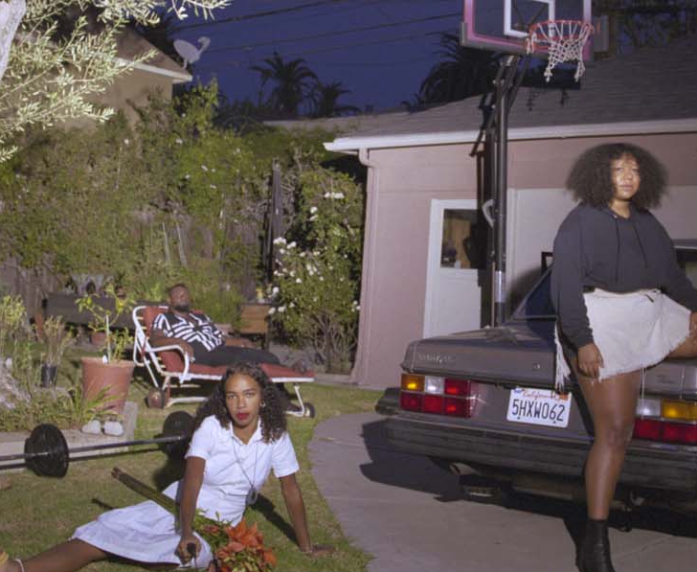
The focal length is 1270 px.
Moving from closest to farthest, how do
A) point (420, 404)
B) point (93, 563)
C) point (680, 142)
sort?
1. point (93, 563)
2. point (420, 404)
3. point (680, 142)

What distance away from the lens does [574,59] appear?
13.3 meters

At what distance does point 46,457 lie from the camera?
656 centimetres

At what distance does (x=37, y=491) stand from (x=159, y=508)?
172cm

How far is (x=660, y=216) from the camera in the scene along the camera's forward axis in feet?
38.6

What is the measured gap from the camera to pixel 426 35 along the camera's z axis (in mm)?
26274

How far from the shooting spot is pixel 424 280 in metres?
13.4

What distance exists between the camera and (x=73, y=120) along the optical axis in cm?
1737

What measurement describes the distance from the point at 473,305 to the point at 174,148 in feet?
14.5

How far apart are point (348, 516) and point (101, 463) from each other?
5.74ft

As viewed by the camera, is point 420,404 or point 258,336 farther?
point 258,336

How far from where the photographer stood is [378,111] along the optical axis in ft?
110

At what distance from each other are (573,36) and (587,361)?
8510 mm

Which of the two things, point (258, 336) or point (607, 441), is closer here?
point (607, 441)

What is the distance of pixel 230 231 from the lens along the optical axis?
15545 mm

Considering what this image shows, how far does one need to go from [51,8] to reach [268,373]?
3.40 meters

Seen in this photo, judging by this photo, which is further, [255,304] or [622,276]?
[255,304]

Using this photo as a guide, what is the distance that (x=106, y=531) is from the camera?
16.7 ft

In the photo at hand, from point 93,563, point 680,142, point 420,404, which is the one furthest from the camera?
point 680,142

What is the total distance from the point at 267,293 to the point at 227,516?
9.84 meters

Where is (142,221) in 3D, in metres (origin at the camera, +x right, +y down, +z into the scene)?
(-2.43, -0.76, 14.88)

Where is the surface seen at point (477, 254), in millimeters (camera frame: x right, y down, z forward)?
(1336, -335, 13241)

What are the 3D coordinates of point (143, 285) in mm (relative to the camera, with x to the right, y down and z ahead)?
(-2217, -16, 13730)
